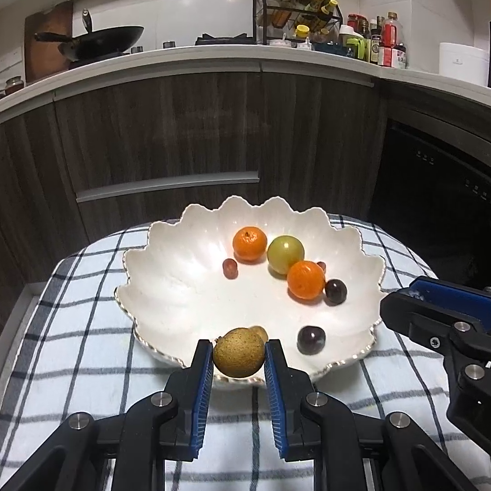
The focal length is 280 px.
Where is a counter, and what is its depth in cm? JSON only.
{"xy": [197, 58], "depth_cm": 53.0}
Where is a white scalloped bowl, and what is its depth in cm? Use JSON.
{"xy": [174, 282], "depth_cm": 33.2}
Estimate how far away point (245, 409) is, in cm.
22.8
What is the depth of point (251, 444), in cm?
20.2
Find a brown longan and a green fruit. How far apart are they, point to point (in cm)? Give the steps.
Brown longan: pixel (238, 352), depth ≈ 11.1 cm
Green fruit: pixel (285, 253), depth ≈ 32.7 cm
Offset in the image plane ≈ 8.3 cm
Depth offset = 32.7 - 11.1 = 21.6 cm
Total distance = √(offset in the image plane² + depth offset²) = √(8.3² + 21.6²) = 23.1 cm
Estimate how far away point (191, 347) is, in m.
0.266
